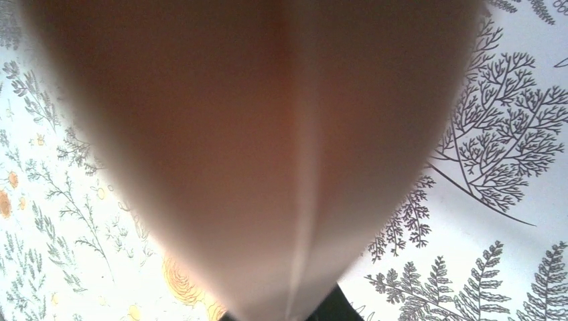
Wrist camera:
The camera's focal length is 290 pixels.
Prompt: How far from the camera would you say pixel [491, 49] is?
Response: The camera is 10.3 centimeters from pixel [491, 49].

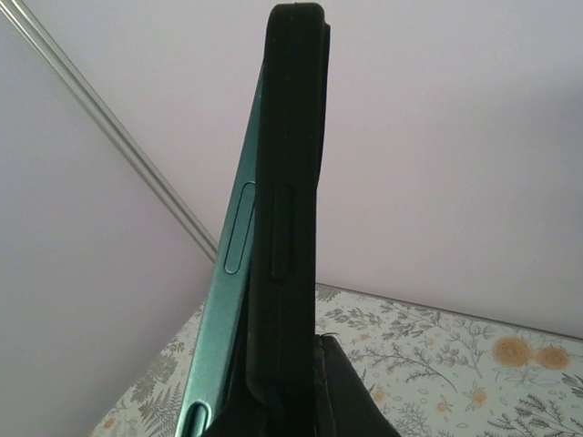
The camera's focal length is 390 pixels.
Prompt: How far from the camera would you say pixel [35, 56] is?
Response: The camera is 68.6 centimeters from pixel [35, 56].

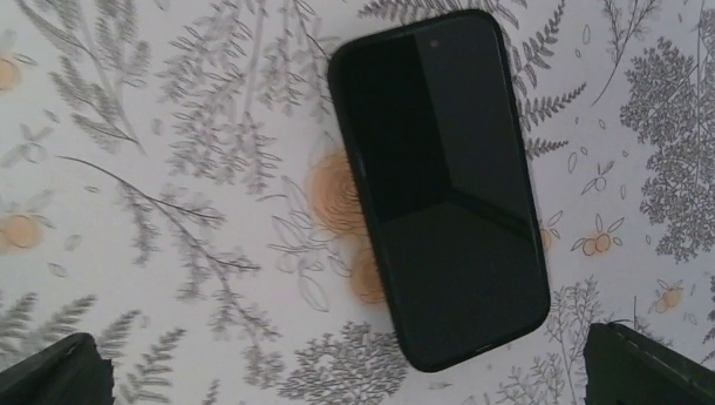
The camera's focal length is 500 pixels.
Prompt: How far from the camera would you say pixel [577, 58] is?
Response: The camera is 23.3 centimeters from pixel [577, 58].

